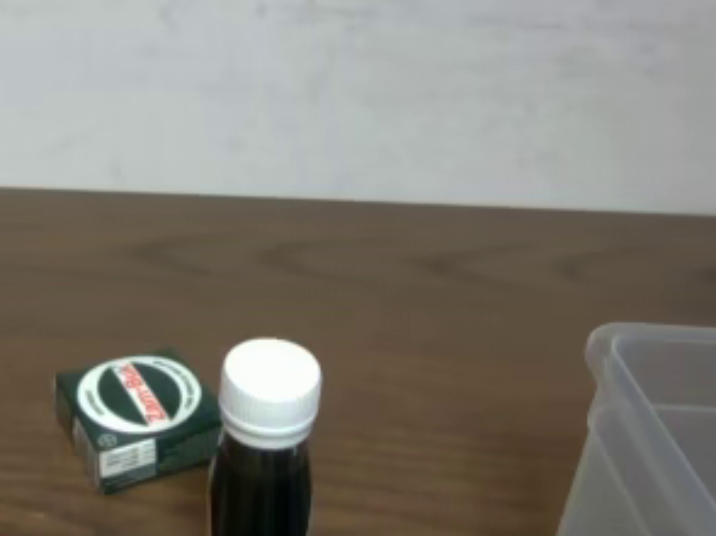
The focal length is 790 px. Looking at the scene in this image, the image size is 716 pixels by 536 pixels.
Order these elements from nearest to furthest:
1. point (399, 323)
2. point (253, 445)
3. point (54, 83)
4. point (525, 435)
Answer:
1. point (253, 445)
2. point (525, 435)
3. point (399, 323)
4. point (54, 83)

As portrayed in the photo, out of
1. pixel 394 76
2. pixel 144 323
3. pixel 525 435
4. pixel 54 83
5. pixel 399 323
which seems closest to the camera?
pixel 525 435

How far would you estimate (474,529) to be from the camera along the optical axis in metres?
0.343

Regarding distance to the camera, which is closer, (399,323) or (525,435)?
(525,435)

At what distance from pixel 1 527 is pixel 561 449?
26.2cm

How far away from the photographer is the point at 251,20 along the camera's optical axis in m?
0.558

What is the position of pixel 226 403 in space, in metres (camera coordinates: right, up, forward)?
(-0.039, -0.040, 0.230)

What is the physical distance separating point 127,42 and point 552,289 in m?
0.337

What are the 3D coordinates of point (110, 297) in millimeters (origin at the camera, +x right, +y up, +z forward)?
(-151, -17, 464)

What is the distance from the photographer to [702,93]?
25.29 inches

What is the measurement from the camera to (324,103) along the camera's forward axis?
595 mm

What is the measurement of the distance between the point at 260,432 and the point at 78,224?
1.220ft

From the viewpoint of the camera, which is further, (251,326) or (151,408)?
(251,326)

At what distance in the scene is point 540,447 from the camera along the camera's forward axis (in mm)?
400

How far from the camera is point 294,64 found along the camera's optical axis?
57.7 cm

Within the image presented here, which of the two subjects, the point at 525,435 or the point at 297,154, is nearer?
the point at 525,435

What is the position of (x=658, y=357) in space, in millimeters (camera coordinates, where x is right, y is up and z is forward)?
(108, -34, 314)

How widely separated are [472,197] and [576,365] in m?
0.216

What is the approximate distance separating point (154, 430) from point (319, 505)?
0.258 feet

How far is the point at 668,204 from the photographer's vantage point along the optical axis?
0.685 meters

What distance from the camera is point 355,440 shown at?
0.382m

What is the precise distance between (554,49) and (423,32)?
0.315 ft

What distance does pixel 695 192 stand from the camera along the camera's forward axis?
2.245ft
